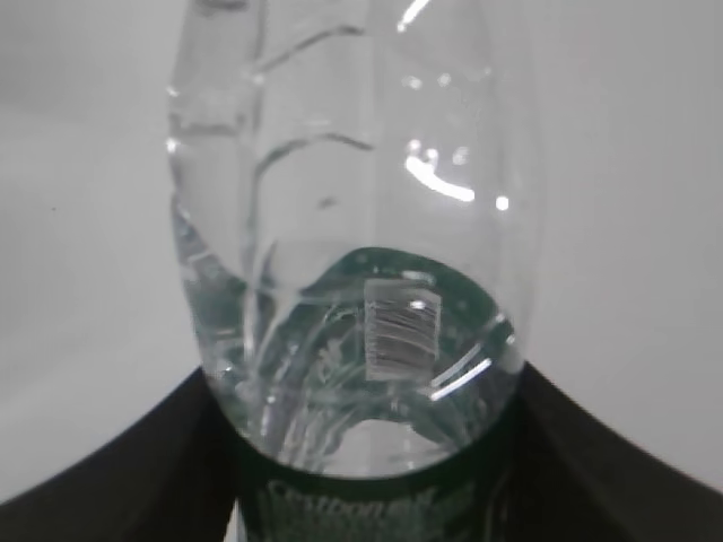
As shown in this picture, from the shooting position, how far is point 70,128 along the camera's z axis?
25.8cm

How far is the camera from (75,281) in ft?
0.896

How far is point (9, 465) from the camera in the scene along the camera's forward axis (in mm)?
245

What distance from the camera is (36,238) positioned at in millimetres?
245

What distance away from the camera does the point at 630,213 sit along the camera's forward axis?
0.304 metres

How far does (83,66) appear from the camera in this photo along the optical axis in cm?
26.1

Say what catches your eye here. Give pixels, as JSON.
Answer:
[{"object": "bottle", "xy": [349, 226]}]

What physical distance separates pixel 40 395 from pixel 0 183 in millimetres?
100

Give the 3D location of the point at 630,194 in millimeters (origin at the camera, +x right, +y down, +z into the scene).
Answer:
(145, -30, 302)

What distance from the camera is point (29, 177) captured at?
0.781 ft

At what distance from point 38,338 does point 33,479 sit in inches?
2.67

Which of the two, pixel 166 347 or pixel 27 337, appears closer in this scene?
pixel 27 337

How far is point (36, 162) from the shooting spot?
0.789 ft

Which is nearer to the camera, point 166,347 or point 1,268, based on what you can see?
point 1,268

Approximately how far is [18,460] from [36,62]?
17.5 cm

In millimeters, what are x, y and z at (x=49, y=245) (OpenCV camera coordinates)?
(-143, -2, 253)

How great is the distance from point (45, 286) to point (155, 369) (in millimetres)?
104
